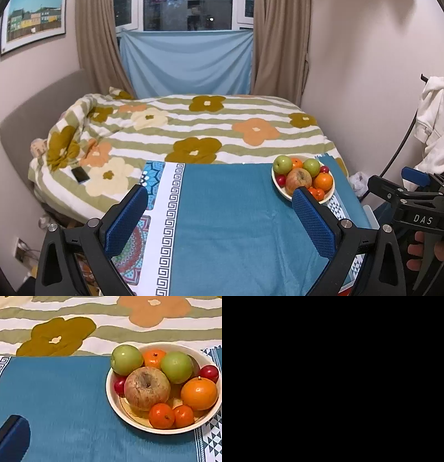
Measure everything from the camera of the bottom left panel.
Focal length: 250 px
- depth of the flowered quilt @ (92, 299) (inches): 40.4
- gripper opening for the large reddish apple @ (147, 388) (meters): 0.070
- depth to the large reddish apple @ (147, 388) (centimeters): 36.9
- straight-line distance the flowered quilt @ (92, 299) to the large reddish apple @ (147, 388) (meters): 0.737
